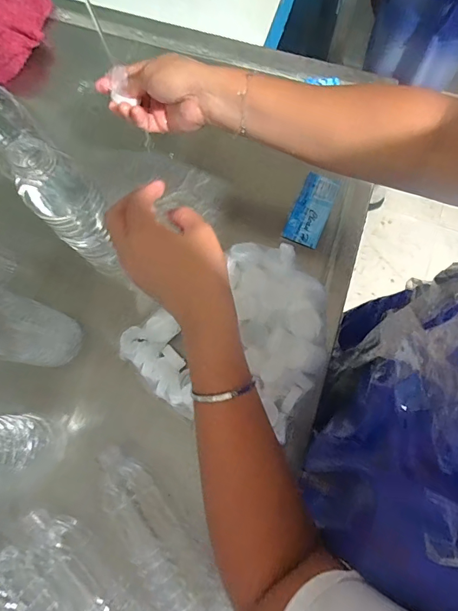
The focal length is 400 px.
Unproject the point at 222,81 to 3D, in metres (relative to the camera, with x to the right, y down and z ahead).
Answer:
(-0.005, -0.213, 0.375)

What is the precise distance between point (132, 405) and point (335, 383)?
25.3 centimetres

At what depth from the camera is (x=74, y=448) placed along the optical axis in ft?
1.496

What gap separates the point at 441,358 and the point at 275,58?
19.89 inches

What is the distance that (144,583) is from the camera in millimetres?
393

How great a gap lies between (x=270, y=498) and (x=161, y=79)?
1.278 feet

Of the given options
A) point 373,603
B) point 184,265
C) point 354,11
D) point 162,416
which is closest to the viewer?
point 373,603

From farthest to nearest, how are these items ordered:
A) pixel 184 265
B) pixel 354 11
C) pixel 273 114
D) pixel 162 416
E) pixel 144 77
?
pixel 354 11 → pixel 162 416 → pixel 144 77 → pixel 273 114 → pixel 184 265

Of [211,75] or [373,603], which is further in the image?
[211,75]

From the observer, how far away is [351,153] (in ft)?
1.176

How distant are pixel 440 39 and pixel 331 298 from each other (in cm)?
56.0

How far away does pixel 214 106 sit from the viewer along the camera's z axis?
1.259ft

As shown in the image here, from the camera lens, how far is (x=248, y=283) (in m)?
0.457

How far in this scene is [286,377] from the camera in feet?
1.405

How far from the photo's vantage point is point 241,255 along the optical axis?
17.66 inches

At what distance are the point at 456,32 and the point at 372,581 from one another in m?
0.811

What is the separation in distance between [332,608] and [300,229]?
0.383 m

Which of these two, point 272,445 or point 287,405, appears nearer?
point 272,445

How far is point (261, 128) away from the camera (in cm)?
37.9

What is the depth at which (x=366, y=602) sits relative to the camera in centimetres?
22.3

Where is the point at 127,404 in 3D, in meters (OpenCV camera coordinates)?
(-0.117, 0.114, 0.483)

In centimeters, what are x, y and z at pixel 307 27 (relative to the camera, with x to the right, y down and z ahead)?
(27.3, -95.8, 133.1)

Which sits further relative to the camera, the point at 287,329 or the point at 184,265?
the point at 287,329
